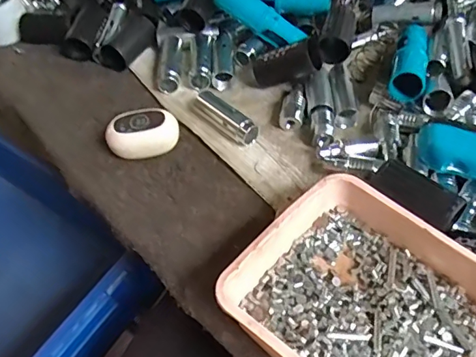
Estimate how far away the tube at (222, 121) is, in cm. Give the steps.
Edges: (196, 96), (256, 139)
Physical size ≈ 6.9 cm
Size in the image = sqrt((256 - 196)^2 + (139 - 96)^2) = 74 px
Focal length ≈ 460 px
Distance = focal length * physical size / size in the image = 460 * 6.9 / 74 = 42.9 cm
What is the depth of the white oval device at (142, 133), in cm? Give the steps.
Edges: (105, 140), (179, 127)
Physical size ≈ 6.8 cm
Size in the image = sqrt((179 - 105)^2 + (140 - 127)^2) = 75 px
Distance = focal length * physical size / size in the image = 460 * 6.8 / 75 = 41.7 cm
